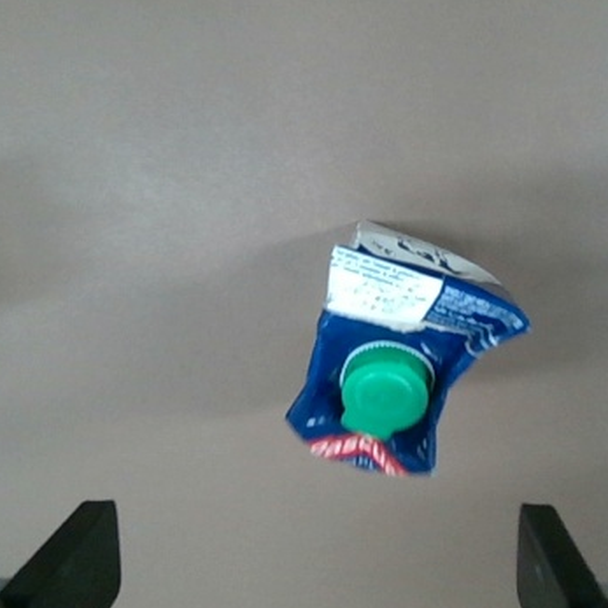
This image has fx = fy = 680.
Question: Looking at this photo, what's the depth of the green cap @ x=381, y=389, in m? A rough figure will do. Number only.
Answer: 0.24

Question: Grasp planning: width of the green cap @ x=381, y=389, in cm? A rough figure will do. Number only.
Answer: 3

